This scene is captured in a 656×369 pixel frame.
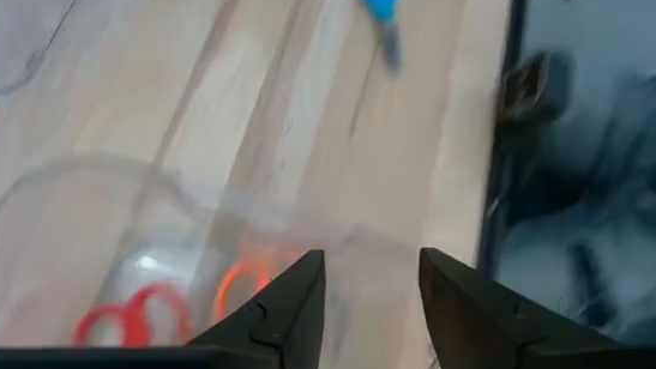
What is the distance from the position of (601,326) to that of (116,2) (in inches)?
25.96

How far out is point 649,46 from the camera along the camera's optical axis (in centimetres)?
74.9

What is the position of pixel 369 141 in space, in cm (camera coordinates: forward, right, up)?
(28.4, 3.1, 3.1)

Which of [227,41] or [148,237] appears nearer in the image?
[148,237]

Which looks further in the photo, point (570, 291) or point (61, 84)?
point (570, 291)

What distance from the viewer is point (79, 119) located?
0.239m

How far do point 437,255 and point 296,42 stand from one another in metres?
0.235

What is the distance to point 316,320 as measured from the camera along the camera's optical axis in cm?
8.5

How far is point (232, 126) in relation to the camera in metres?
0.262

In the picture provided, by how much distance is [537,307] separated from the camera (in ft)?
0.225

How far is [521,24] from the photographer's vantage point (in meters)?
0.353

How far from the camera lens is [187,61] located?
266 mm

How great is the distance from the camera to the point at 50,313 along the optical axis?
0.686 ft

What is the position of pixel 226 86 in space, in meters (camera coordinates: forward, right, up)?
(0.268, -0.070, 0.067)

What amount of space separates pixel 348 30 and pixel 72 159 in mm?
212

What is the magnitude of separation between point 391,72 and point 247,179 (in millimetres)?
142

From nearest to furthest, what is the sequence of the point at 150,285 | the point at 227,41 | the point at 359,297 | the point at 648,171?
1. the point at 150,285
2. the point at 359,297
3. the point at 227,41
4. the point at 648,171
